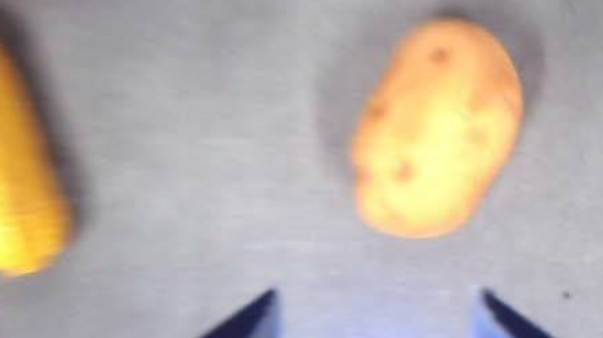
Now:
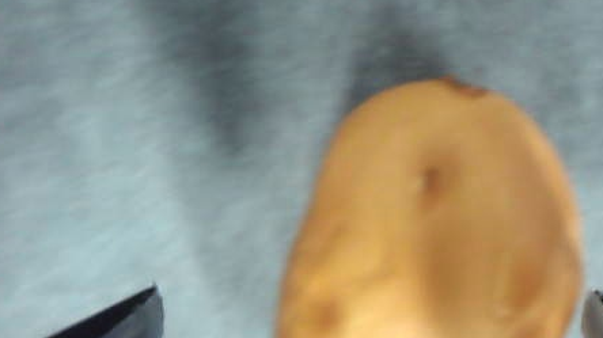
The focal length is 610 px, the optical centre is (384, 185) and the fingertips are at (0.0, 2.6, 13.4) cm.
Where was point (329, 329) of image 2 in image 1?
[379, 117]
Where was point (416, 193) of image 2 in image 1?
[432, 58]
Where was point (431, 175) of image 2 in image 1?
[440, 52]
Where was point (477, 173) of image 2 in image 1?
[462, 52]
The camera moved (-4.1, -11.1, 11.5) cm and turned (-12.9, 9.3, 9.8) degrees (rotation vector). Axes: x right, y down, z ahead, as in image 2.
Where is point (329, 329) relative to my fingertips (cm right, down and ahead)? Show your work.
Same point in image 1: (379, 117)
Lens distortion: small
Without the rotation = (379, 117) rotated by (12.9, -9.3, -9.8) degrees = (251, -19)
Disparity in y = -19 − 329 = -348 px
Pixels from centre = -19 − 185 = -204 px
Depth = (focal length × move down − pixels from centre × move ahead) ÷ disparity = (610 × (-11.1) − (-204) × 11.5) ÷ (-348) = (-6771 − (-2346)) ÷ (-348) = -4425 ÷ (-348) = 12.7 cm
Right of the camera = (x − centre x) × depth ÷ focal length = (329 − 384) × 12.7 ÷ 610 = -1.1 cm
Down from the camera = (y − centre y) × depth ÷ focal length = (329 − 185) × 12.7 ÷ 610 = 3.0 cm
From the fingertips = (right, down, depth) − fingertips = (-1.1, 3.0, 12.7) − (0.0, 2.6, 13.4) = (-1.1, 0.4, -0.7) cm
Between the fingers? yes
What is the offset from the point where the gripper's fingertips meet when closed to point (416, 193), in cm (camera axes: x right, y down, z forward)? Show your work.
Same point in image 1: (432, 58)
Lens distortion: small
Without the rotation = (432, 58) rotated by (12.9, -9.3, -9.8) degrees = (296, -94)
Disparity in y = -94 − 193 = -287 px
Pixels from centre = -94 − 185 = -279 px
Depth = (focal length × move down − pixels from centre × move ahead) ÷ disparity = (610 × (-11.1) − (-279) × 11.5) ÷ (-287) = (-6771 − (-3208.5)) ÷ (-287) = -3562.5 ÷ (-287) = 12.4 cm
Right of the camera = (x − centre x) × depth ÷ focal length = (416 − 384) × 12.4 ÷ 610 = 0.7 cm
Down from the camera = (y − centre y) × depth ÷ focal length = (193 − 185) × 12.4 ÷ 610 = 0.2 cm
From the fingertips = (right, down, depth) − fingertips = (0.7, 0.2, 12.4) − (0.0, 2.6, 13.4) = (0.7, -2.4, -1.0) cm
Between the fingers? no
